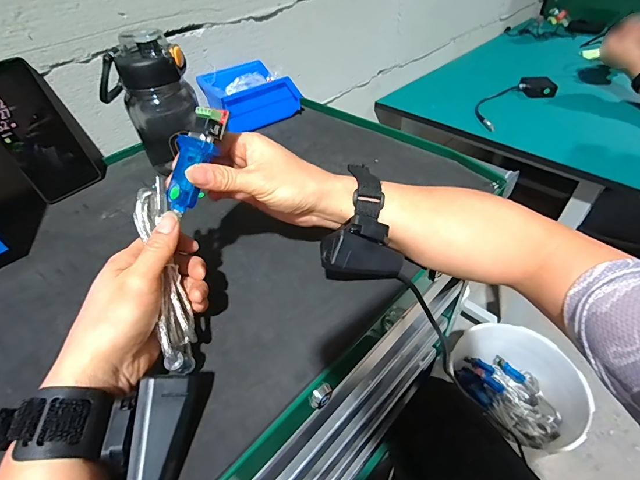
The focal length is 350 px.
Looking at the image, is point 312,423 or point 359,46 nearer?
point 312,423

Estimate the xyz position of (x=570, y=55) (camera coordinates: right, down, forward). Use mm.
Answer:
(785, -580, 1084)

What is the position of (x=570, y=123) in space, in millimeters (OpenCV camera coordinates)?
(591, -275, 814)

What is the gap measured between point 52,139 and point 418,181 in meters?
0.66

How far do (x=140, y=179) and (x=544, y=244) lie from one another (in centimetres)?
49.6

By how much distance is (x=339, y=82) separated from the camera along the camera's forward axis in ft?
2.68

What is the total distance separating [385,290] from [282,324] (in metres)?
0.10

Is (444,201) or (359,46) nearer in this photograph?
(444,201)

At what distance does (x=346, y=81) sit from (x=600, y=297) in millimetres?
725

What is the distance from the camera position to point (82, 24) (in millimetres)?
436

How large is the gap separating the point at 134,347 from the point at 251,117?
423 millimetres

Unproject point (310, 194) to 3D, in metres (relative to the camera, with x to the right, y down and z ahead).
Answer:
(-0.008, -0.038, 0.294)

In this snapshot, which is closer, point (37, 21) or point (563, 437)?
point (37, 21)

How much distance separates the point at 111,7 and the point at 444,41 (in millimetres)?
950

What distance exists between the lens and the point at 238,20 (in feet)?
1.88

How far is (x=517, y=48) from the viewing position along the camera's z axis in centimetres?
120.9

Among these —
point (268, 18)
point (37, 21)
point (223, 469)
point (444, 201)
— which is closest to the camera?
point (223, 469)

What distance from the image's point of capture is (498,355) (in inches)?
39.56

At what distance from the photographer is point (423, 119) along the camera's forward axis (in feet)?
2.83

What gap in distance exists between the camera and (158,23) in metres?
0.50

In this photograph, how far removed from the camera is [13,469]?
17.4 cm

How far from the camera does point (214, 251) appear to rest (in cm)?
37.8

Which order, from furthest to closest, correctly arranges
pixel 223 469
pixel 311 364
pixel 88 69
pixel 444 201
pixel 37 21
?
1. pixel 88 69
2. pixel 37 21
3. pixel 444 201
4. pixel 311 364
5. pixel 223 469
